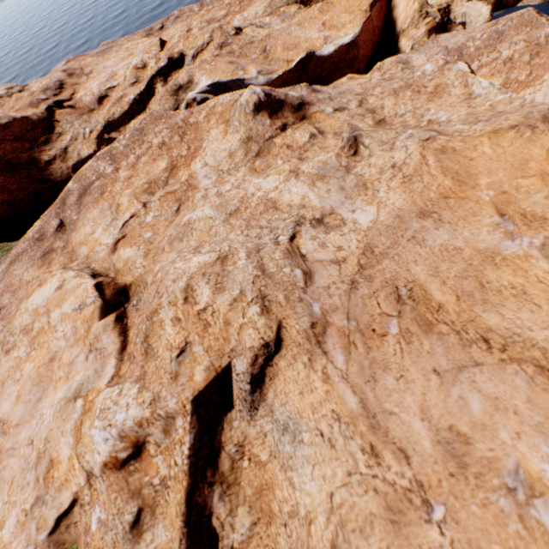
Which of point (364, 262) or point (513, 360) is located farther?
point (364, 262)

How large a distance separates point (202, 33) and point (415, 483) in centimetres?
4914

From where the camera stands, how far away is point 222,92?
90.5ft

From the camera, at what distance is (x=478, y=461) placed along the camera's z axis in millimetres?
8438

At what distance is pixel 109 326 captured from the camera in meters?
15.6

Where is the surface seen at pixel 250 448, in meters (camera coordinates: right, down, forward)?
(-1.02, 7.23, 11.42)

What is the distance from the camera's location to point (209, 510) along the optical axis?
10.5 m

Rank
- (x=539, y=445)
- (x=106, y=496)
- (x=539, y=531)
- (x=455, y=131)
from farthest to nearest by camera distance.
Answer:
(x=455, y=131) → (x=106, y=496) → (x=539, y=445) → (x=539, y=531)

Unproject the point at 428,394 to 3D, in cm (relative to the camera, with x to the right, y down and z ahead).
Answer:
(563, 438, 1004)

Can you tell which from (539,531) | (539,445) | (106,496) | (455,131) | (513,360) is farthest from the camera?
(455,131)

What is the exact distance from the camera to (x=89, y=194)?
906 inches

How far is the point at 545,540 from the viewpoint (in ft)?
24.2

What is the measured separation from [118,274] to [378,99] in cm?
2372

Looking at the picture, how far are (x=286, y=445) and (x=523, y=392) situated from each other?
886 cm

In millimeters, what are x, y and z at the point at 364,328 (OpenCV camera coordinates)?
(3985, 2361, 12086)

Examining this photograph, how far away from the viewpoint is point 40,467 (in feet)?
41.1

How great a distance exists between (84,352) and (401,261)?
17.2m

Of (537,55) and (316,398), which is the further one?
(537,55)

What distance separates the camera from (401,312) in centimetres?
1238

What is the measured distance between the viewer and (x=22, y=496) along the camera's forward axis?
12.1m

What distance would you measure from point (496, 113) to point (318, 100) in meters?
13.1

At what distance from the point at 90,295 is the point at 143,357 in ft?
20.1

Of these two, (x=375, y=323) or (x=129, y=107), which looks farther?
(x=129, y=107)
